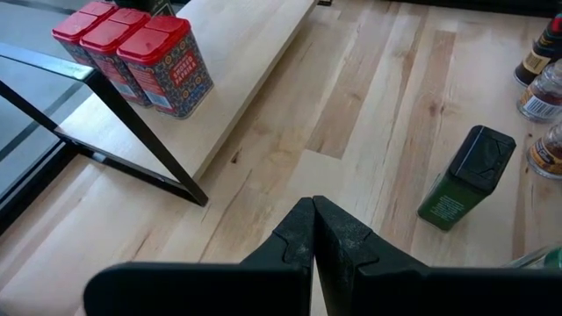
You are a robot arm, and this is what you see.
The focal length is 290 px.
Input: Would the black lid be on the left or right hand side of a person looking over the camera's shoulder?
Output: right
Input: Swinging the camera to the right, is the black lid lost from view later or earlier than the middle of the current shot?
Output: later
